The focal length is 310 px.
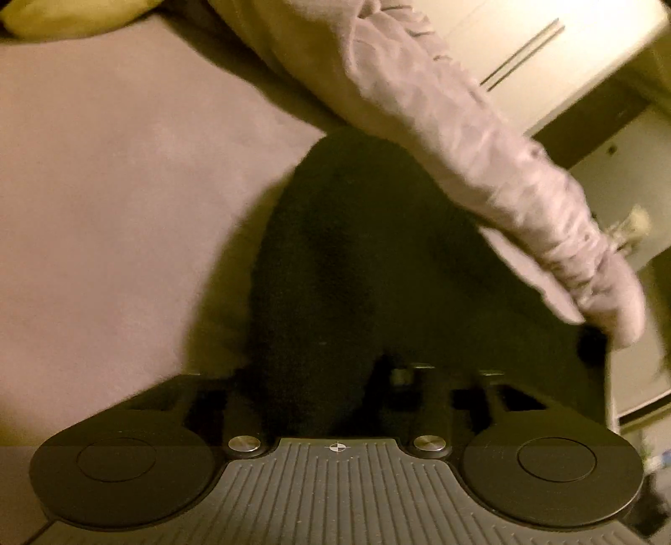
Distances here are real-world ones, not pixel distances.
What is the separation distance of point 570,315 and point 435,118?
530 millimetres

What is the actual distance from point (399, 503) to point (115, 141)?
220 millimetres

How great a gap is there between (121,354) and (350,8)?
1.032 feet

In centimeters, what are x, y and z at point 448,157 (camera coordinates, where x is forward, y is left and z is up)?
(31.3, -12.2, 13.3)

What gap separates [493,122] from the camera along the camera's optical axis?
14.09 inches

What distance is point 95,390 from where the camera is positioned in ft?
0.305

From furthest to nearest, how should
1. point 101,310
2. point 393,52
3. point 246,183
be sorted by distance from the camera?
point 393,52
point 246,183
point 101,310

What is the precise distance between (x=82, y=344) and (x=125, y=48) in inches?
10.66

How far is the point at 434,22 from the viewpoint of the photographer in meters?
1.321

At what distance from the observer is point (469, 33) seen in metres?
1.323

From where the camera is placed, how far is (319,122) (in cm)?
28.6

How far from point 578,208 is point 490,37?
5.242 feet

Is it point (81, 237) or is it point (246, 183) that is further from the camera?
point (246, 183)

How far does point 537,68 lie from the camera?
1354 mm

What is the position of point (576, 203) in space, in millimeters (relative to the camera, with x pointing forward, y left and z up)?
(490, -486, 151)

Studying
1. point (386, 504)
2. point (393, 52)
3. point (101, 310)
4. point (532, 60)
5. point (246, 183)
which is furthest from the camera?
point (532, 60)

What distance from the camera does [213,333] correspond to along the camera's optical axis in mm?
138

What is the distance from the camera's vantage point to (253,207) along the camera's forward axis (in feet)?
0.621

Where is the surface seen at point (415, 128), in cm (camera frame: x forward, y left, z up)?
(28.4, -7.9, 15.0)

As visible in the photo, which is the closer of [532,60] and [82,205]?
[82,205]

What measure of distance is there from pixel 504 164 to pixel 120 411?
1.463ft

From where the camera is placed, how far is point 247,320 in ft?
0.501
